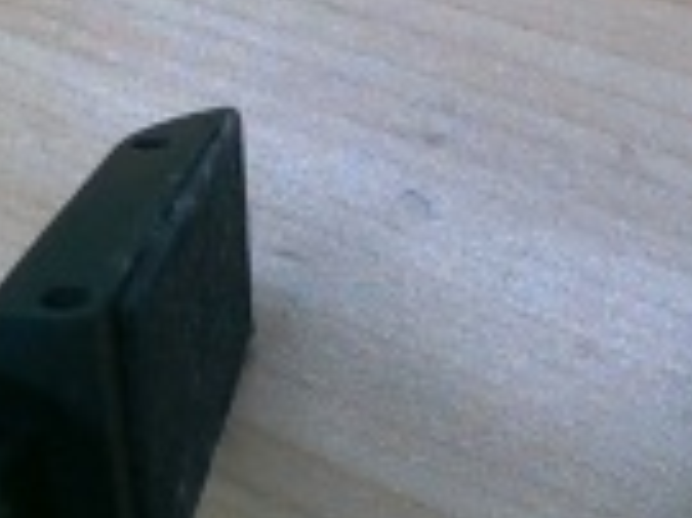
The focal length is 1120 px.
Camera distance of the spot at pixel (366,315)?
4.3 inches
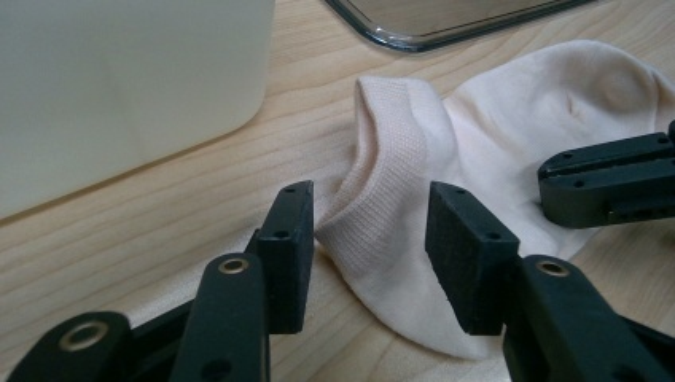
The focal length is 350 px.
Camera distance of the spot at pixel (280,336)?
3.9 inches
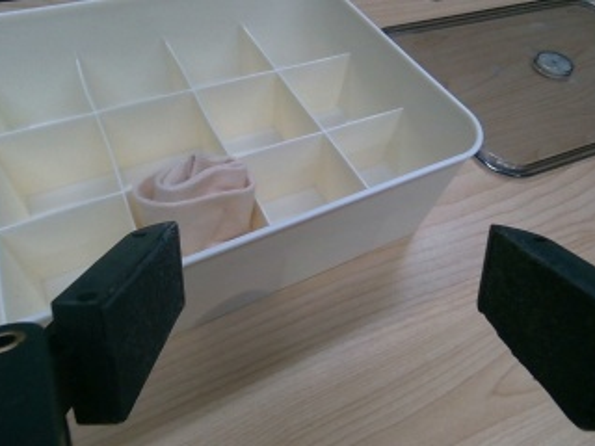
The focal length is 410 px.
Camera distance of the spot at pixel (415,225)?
9.8 inches
